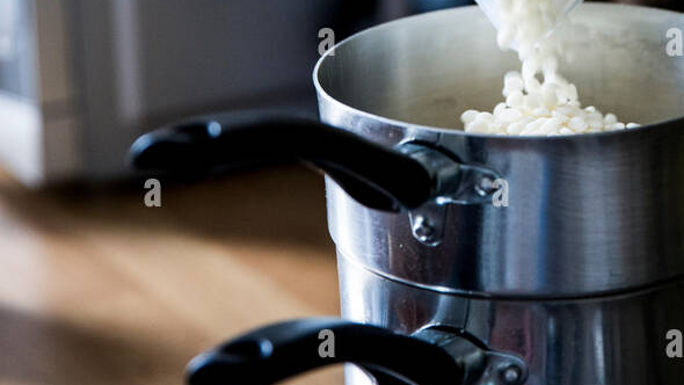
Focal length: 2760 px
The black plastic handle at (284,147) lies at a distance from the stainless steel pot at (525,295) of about 9.7 centimetres.
